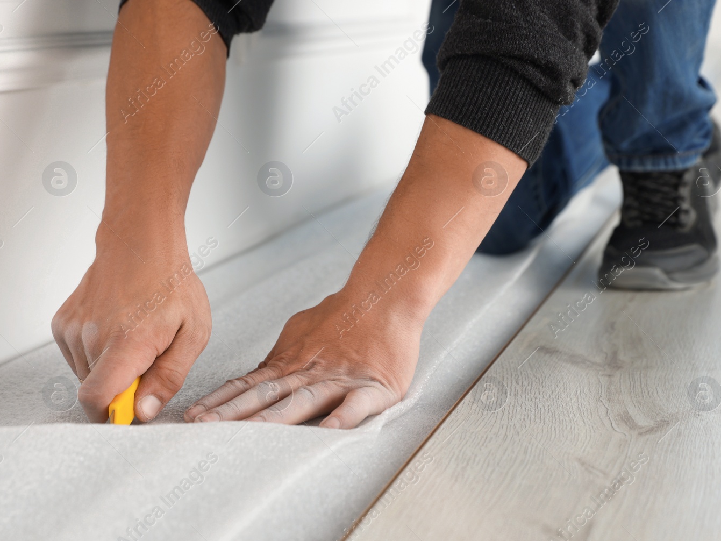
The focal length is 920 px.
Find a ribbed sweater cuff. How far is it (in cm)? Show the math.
Location: (494, 104)
Edge pixels: (441, 75), (549, 133)
Size in pixels = sqrt((549 - 441)**2 + (133 - 75)**2) = 123 px
Actual size ~ 9.1 cm
Distance = focal length * actual size / size in pixels = 920 * 9.1 / 123 = 68.1 cm
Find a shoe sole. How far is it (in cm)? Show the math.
Location: (666, 279)
Edge pixels: (610, 284), (719, 268)
Size in pixels = sqrt((719 - 610)**2 + (284 - 268)**2) = 110 px
Actual size ~ 11.1 cm
Distance = focal length * actual size / size in pixels = 920 * 11.1 / 110 = 92.8 cm
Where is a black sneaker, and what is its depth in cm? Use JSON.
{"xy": [666, 225], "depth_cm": 95.6}
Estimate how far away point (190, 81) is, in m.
0.740
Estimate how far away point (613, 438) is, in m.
0.643
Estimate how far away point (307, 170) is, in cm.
111.4
